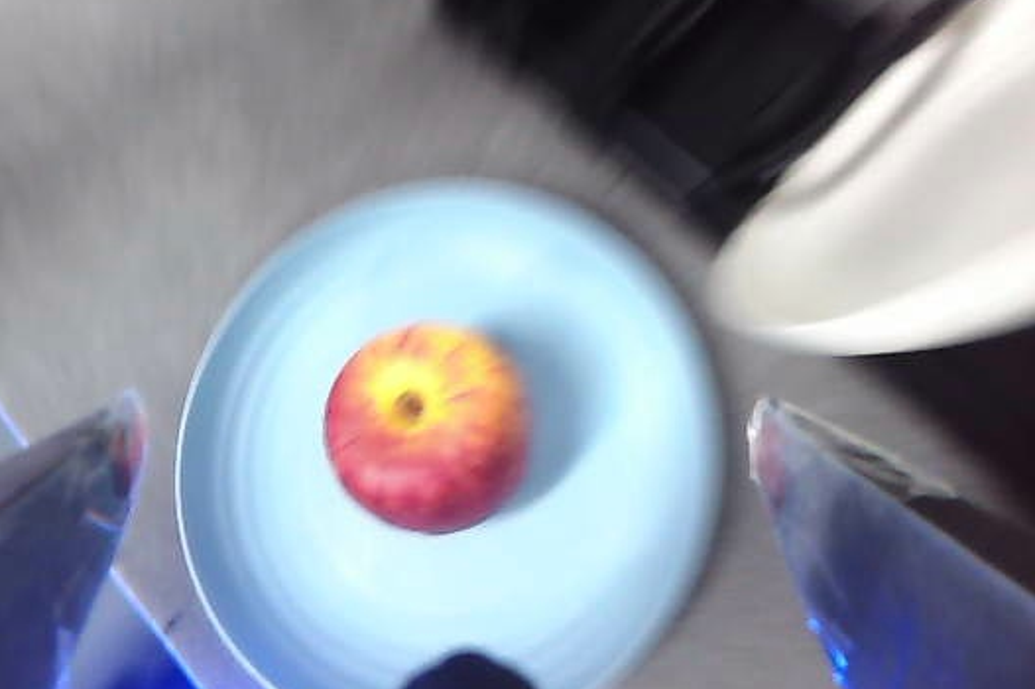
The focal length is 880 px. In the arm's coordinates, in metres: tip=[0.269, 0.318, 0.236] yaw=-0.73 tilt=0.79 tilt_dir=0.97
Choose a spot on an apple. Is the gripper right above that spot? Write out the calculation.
Apple: at (427, 418)
Spot straight below the gripper: (522, 552)
Offset right in the image ≈ -0.026 m
Offset up in the image ≈ 0.035 m
Image right, in the arm's axes = (cos(yaw), sin(yaw)) = (cos(-0.73), sin(-0.73)) = (0.745, -0.667)
Image up, in the arm's axes = (-sin(yaw), cos(yaw)) = (0.667, 0.745)
Move = offset right * image right + offset up * image up = -0.026 * (0.745, -0.667) + 0.035 * (0.667, 0.745) = (0.004, 0.043) m
New position = tip + move = (0.269, 0.318) + (0.004, 0.043) = (0.273, 0.361) m
Distance to move = sqrt(0.004^2 + 0.043^2) = 0.043 m
Lined up (within 0.02 m)? 0.043 >= 0.02, so no
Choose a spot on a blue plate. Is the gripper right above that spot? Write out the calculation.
Blue plate: at (331, 601)
Spot straight below the gripper: (522, 552)
Offset right in the image ≈ -0.071 m
Offset up in the image ≈ -0.017 m
Image right, in the arm's axes = (cos(yaw), sin(yaw)) = (cos(-0.73), sin(-0.73)) = (0.745, -0.667)
Image up, in the arm's axes = (-sin(yaw), cos(yaw)) = (0.667, 0.745)
Move = offset right * image right + offset up * image up = -0.071 * (0.745, -0.667) + (-0.017) * (0.667, 0.745) = (-0.064, 0.035) m
New position = tip + move = (0.269, 0.318) + (-0.064, 0.035) = (0.205, 0.353) m
Distance to move = sqrt((-0.064)^2 + 0.035^2) = 0.073 m
Lined up (within 0.02 m)? 0.073 >= 0.02, so no
